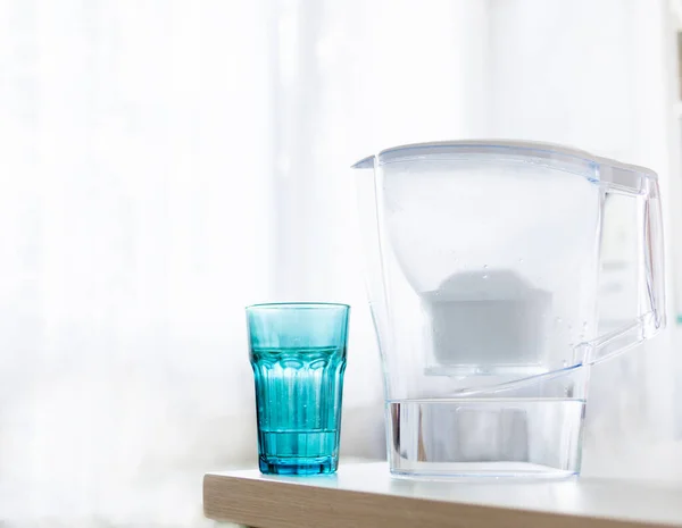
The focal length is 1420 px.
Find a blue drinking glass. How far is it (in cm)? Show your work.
Position in the image: (299, 385)
Edge pixels: (297, 303), (299, 474)
Apparent span = √((299 - 297)² + (474 - 303)²) = 171 px
Real span ≈ 13.8 cm
Depth = focal length × real span / apparent span = 1420 × 13.8 / 171 = 114.6 cm
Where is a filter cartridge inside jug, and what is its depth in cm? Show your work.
Position in the image: (485, 325)
Edge pixels: (426, 327), (547, 324)
Apparent span = √((547 - 426)² + (327 - 324)²) = 121 px
Real span ≈ 9.2 cm
Depth = focal length × real span / apparent span = 1420 × 9.2 / 121 = 108.0 cm
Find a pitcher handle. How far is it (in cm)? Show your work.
Position in the image: (647, 260)
Edge pixels: (633, 344), (640, 169)
Apparent span = √((640 - 633)² + (344 - 169)²) = 175 px
Real span ≈ 13.8 cm
Depth = focal length × real span / apparent span = 1420 × 13.8 / 175 = 112.0 cm
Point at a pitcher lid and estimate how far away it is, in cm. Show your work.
Position in the image: (489, 149)
Edge pixels: (359, 160), (655, 174)
Apparent span = √((655 - 359)² + (174 - 160)²) = 296 px
Real span ≈ 22.9 cm
Depth = focal length × real span / apparent span = 1420 × 22.9 / 296 = 109.9 cm
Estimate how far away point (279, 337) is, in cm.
114.8
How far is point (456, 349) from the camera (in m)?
1.082
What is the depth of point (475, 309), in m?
1.085
